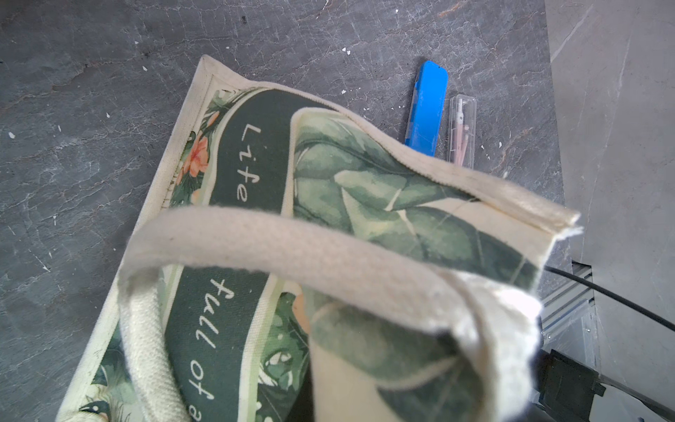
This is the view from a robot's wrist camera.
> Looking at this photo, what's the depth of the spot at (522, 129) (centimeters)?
46.1 cm
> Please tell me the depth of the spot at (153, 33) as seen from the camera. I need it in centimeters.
24.8 cm
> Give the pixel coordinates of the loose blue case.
(426, 109)
